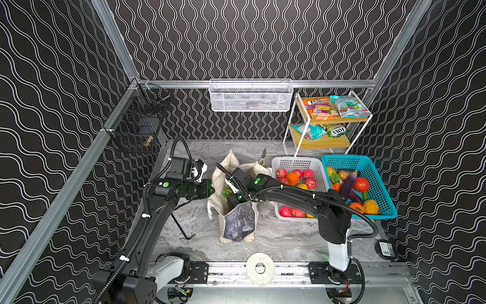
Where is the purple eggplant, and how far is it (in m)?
(348, 184), 0.959 m
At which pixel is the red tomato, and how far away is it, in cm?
(361, 185), 94.5 cm
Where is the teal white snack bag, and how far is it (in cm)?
(313, 131), 101.6 cm
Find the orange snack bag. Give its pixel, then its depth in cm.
(321, 108), 84.4 cm
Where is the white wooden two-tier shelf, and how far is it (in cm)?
(334, 121), 84.2 cm
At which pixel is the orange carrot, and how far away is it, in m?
(334, 178), 1.000 m
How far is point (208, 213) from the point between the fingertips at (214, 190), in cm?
9.3
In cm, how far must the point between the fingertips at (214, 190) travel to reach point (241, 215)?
14.5
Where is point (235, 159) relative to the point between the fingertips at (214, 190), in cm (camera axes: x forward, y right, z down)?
5.4, 7.9, -12.7
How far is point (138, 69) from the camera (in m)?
0.909
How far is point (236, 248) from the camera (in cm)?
82.5
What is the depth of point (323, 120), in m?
0.839
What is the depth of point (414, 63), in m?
0.749
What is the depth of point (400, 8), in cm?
72.8
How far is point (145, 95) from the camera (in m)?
0.996
